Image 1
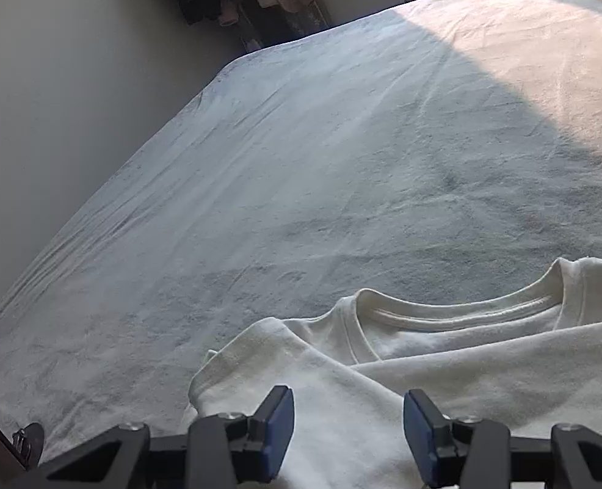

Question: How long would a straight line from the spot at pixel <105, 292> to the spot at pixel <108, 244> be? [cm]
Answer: 19.9

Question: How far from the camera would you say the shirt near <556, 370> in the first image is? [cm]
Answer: 19.0

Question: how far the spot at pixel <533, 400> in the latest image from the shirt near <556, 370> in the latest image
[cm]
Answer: 1.9

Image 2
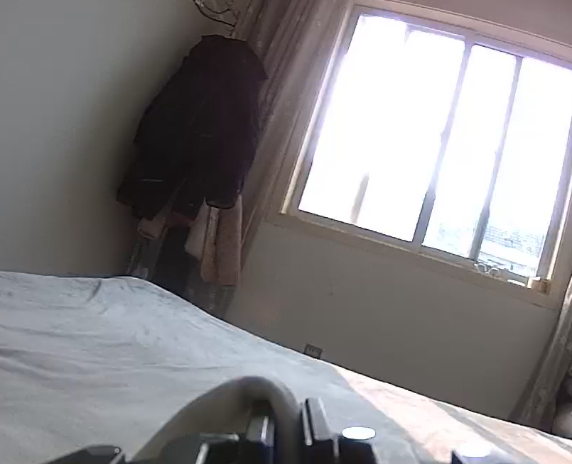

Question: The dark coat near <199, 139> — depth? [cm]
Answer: 237.9

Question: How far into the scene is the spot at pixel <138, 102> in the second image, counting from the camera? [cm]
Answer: 234.7

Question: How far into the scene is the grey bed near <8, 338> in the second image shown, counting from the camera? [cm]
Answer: 68.2

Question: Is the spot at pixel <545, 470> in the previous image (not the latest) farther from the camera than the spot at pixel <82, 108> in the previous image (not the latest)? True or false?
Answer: False

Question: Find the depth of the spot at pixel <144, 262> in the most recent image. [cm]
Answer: 254.1

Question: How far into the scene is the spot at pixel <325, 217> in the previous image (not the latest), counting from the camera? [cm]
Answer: 44.6

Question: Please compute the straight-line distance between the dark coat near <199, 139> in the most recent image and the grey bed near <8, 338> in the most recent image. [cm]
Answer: 179.0

